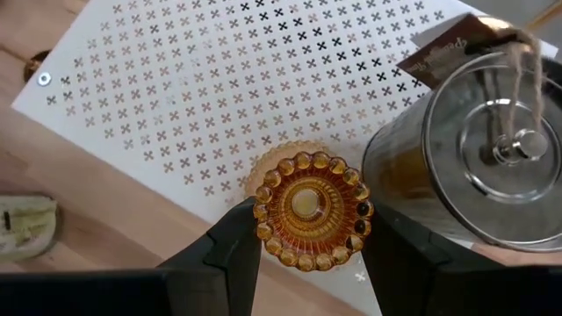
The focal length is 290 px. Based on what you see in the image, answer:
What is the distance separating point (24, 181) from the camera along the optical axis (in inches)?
13.49

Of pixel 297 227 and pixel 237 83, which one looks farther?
pixel 237 83

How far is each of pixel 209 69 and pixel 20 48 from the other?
35.0cm

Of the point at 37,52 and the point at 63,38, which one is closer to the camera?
the point at 63,38

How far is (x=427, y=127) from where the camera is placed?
4.18 inches

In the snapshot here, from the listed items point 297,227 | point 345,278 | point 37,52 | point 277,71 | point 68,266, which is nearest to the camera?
point 297,227

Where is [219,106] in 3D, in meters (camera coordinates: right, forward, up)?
(-0.046, 0.196, 0.036)

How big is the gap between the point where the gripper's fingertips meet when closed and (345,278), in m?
0.095

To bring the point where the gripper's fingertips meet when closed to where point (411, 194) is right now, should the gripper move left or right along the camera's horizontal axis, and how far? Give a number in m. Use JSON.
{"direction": "right", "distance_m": 0.045}

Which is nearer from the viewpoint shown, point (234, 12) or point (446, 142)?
point (446, 142)

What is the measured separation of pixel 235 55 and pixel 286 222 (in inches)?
5.84

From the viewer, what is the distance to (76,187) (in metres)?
0.343

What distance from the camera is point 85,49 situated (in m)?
0.201

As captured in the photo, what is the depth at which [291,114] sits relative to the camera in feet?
0.640

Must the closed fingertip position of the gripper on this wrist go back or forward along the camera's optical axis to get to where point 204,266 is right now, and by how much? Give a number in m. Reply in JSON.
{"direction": "back", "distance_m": 0.053}

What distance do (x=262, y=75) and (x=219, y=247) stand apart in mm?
157

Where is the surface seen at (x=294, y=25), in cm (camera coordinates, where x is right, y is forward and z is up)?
(0.6, 20.7, 9.9)

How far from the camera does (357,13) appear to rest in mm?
209

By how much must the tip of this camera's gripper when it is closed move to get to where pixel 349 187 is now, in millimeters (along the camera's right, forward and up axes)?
(10, -15, 9)

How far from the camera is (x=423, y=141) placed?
0.347 feet

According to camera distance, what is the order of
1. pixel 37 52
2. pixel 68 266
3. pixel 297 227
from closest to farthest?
pixel 297 227
pixel 68 266
pixel 37 52

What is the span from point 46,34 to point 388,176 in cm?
47.0

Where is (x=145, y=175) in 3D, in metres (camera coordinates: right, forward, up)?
(-0.094, 0.188, -0.011)

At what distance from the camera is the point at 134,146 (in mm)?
191

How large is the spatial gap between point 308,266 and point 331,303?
0.274 m

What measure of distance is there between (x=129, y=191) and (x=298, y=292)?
0.771 ft

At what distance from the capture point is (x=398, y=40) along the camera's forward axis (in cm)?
20.6
